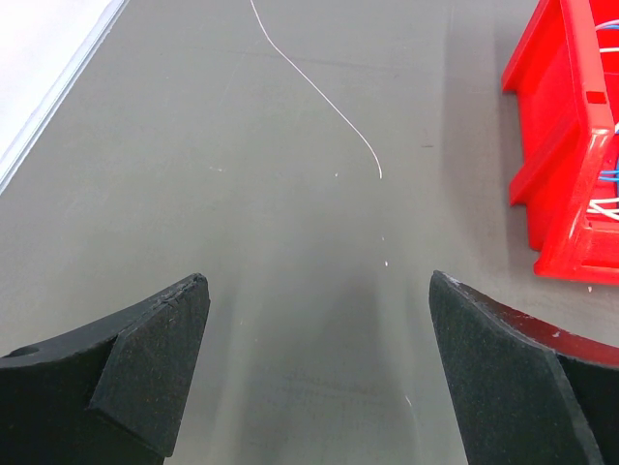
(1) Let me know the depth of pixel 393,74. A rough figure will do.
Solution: 27 cm
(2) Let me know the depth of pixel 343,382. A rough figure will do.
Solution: 18 cm
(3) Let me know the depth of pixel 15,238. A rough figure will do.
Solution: 22 cm
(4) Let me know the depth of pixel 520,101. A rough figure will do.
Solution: 25 cm
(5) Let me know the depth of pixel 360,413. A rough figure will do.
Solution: 17 cm
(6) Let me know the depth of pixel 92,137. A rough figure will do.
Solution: 26 cm
